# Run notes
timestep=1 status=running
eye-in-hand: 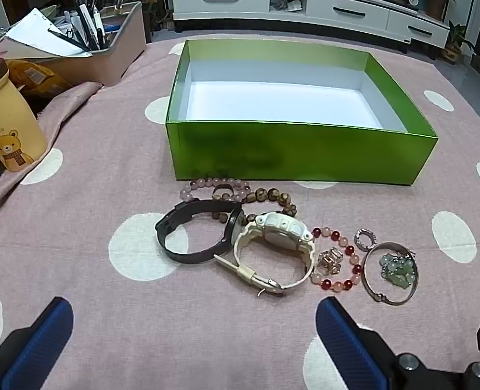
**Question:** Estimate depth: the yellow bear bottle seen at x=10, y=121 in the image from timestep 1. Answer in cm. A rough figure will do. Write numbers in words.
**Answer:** twenty-six centimetres

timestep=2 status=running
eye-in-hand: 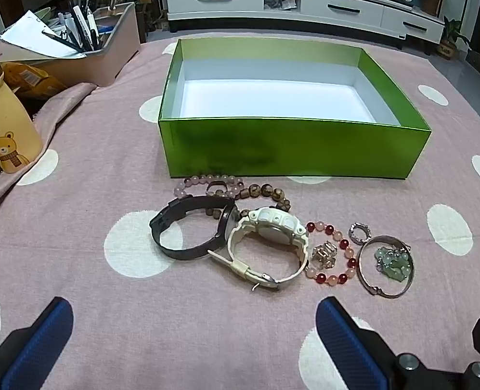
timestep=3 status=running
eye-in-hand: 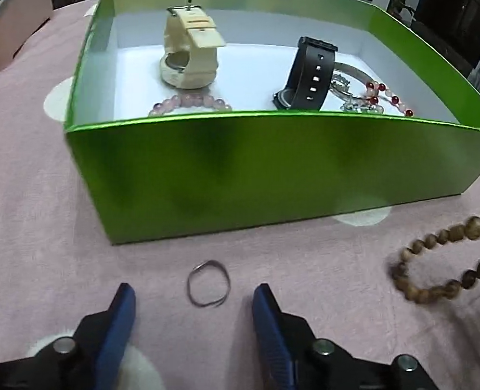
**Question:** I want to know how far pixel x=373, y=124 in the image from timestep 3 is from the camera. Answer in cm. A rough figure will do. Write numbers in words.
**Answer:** ten centimetres

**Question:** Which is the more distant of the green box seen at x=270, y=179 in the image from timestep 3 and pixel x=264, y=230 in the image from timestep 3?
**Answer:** pixel x=264, y=230 in the image from timestep 3

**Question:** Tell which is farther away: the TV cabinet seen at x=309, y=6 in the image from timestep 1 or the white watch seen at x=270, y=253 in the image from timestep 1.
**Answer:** the TV cabinet

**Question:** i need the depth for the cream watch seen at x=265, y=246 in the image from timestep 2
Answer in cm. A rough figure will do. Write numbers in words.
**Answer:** twenty-five centimetres

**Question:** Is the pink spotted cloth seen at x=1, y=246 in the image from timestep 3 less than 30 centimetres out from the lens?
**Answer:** yes

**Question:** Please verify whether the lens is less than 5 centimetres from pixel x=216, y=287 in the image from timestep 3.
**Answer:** no

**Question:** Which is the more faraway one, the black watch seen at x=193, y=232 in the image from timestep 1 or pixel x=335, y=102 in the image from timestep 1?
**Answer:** pixel x=335, y=102 in the image from timestep 1

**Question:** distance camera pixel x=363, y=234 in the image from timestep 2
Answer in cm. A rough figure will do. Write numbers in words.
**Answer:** twenty-seven centimetres

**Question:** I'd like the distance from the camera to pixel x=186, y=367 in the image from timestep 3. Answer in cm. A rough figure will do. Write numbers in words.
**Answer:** eleven centimetres

